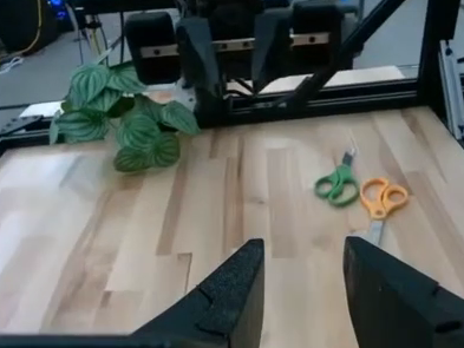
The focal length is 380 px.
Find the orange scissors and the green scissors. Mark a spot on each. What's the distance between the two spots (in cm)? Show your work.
Orange scissors: at (392, 196), depth ≈ 46.2 cm
Green scissors: at (332, 183), depth ≈ 49.5 cm
Gap across the image ≈ 6.9 cm
Depth gap = 49.5 - 46.2 = 3.3 cm
Distance = √(gap across the image² + depth gap²) = √(6.9² + 3.3²) = 7.6 cm
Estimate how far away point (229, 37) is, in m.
0.34
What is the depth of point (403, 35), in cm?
302.4
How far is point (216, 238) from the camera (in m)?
0.44
